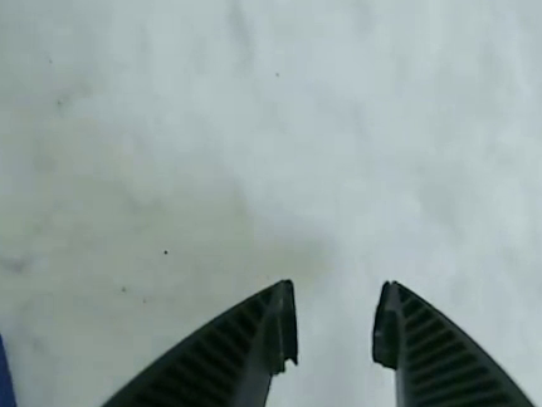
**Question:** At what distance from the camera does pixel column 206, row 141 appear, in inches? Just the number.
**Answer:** 6

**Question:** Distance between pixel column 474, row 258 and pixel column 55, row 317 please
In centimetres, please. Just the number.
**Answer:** 11

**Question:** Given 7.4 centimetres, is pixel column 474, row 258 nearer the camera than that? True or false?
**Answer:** false

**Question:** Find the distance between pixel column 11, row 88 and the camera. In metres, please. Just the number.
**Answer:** 0.15

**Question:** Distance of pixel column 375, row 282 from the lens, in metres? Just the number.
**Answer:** 0.14

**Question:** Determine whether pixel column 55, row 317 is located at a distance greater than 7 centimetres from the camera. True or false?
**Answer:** true

